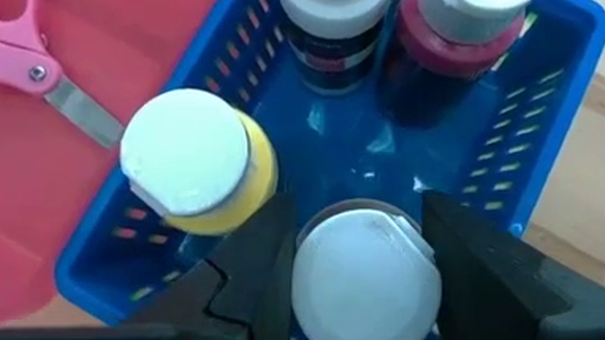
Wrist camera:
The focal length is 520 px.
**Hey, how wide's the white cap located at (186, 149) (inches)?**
1.0in

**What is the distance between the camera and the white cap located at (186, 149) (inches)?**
4.2in

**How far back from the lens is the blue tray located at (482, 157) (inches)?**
7.7in

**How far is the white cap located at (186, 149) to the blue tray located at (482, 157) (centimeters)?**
12.6cm

